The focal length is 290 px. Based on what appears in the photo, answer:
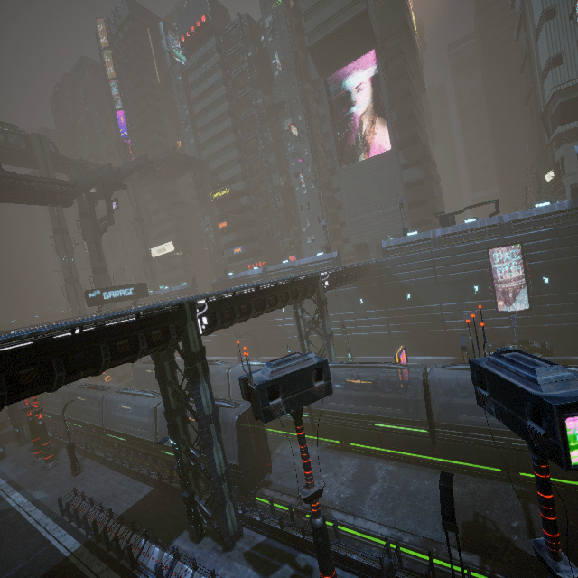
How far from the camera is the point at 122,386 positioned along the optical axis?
149ft

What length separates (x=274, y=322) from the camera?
44.4 metres

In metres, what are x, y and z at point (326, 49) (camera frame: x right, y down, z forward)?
(5.60, -35.81, 43.16)

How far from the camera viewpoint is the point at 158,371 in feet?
47.9

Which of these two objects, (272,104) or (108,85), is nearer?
(272,104)

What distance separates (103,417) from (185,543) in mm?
16068

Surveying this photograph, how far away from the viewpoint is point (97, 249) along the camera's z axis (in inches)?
1844

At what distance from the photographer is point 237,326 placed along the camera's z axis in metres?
48.6

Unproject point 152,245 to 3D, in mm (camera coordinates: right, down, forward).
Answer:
(-36543, -11699, 77188)

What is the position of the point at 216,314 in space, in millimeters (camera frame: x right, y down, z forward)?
(-3571, 1264, 14195)

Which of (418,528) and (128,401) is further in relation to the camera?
(128,401)

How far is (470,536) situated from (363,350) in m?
24.4

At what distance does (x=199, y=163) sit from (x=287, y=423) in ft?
180

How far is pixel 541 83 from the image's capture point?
4294cm

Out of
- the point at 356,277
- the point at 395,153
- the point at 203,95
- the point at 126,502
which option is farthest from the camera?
the point at 203,95

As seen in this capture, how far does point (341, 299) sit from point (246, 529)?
27330 mm

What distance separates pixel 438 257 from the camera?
31.4 metres

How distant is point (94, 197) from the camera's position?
4706cm

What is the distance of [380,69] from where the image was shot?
136 ft

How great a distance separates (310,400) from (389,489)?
12.1 meters

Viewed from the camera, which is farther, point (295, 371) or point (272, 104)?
point (272, 104)

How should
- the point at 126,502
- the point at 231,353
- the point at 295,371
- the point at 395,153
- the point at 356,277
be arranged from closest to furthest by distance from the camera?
the point at 295,371
the point at 126,502
the point at 356,277
the point at 395,153
the point at 231,353

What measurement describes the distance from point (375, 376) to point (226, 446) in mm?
17207
